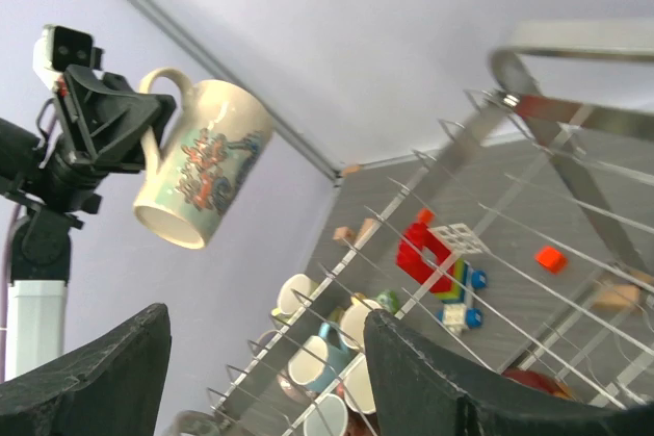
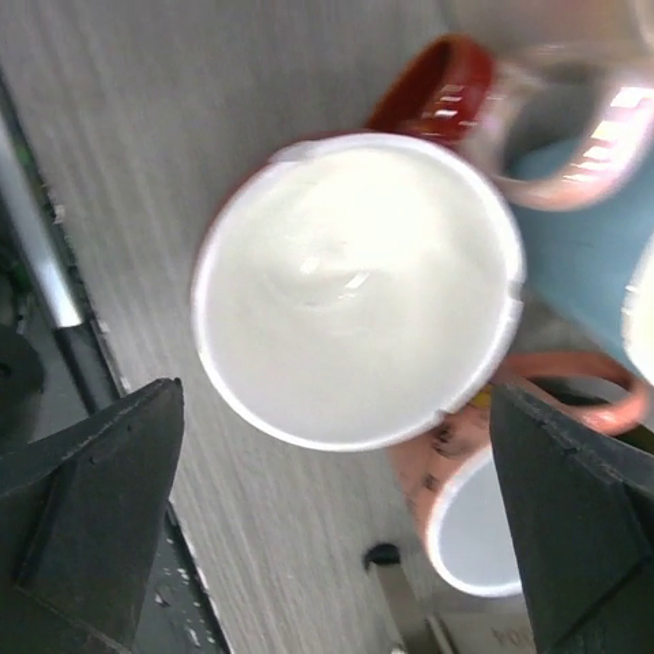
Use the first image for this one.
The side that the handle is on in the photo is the left.
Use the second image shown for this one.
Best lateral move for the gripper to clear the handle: left.
